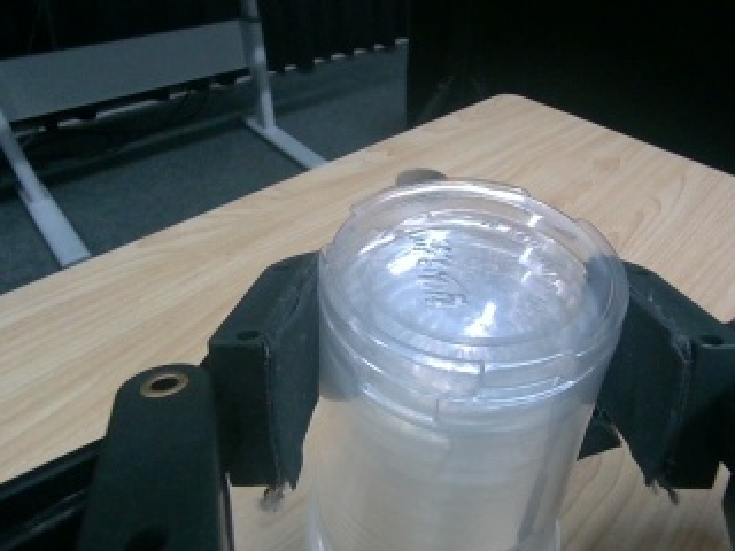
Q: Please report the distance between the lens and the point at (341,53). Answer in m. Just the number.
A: 2.39
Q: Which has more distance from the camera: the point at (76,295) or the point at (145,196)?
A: point at (145,196)
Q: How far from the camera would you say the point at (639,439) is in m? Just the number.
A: 0.08
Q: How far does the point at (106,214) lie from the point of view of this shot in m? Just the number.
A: 1.45
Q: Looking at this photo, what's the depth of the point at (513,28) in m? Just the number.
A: 1.26
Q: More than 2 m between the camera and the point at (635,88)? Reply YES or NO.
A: NO.
